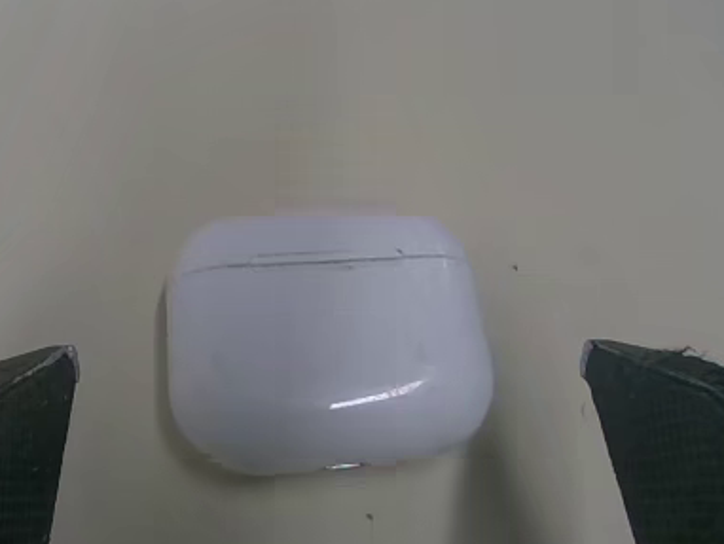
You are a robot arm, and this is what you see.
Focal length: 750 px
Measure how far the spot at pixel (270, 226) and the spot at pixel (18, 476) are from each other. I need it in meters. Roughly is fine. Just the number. 0.06
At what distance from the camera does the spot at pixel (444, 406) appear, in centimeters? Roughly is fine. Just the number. 11
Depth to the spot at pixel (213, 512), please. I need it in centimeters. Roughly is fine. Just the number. 11
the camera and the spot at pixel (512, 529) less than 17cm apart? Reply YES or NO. YES.
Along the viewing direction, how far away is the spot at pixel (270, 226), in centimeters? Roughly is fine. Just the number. 12
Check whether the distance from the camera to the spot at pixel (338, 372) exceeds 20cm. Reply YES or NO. NO.
